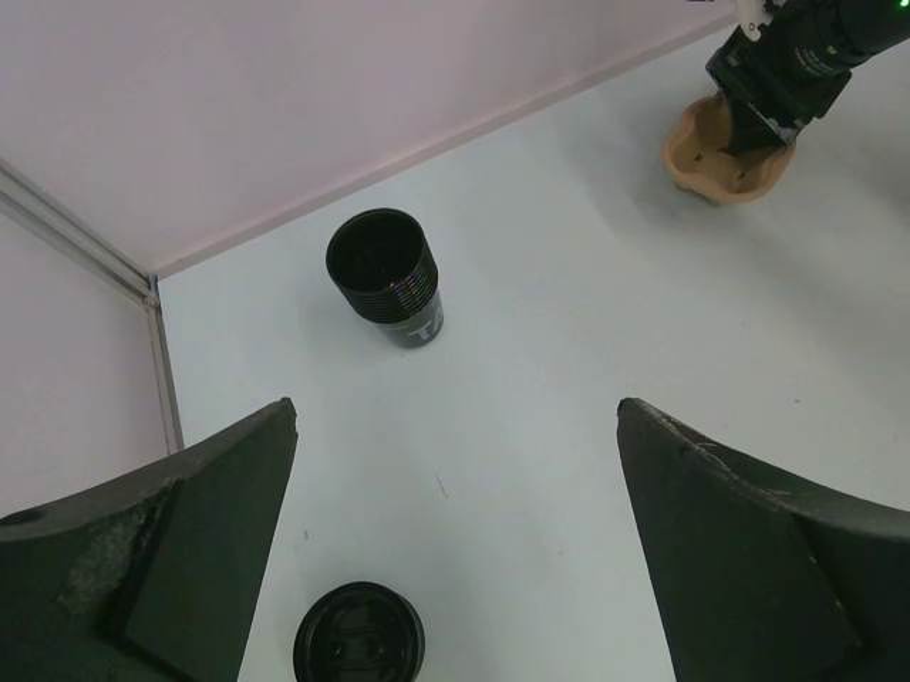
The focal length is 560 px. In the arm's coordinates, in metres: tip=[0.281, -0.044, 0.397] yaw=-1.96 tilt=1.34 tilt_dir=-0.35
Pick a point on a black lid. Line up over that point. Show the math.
Black lid: pixel (361, 632)
Where the gripper would land: (541, 555)
Gap right in the image ≈ -0.137 m
Gap up in the image ≈ -0.059 m
Image right, in the arm's axes = (cos(yaw), sin(yaw)) = (cos(-1.96), sin(-1.96)) = (-0.379, -0.925)
Image up, in the arm's axes = (-sin(yaw), cos(yaw)) = (0.925, -0.379)
Move = gap right × image right + gap up × image up = -0.137 × (-0.379, -0.925) + (-0.059) × (0.925, -0.379) = (-0.003, 0.149) m
Target = tip + move = (0.281, -0.044) + (-0.003, 0.149) = (0.278, 0.105) m
Distance to move = √((-0.003)² + 0.149²) = 0.149 m
Already lined up (within 0.02 m)? 0.149 ≥ 0.02, so no
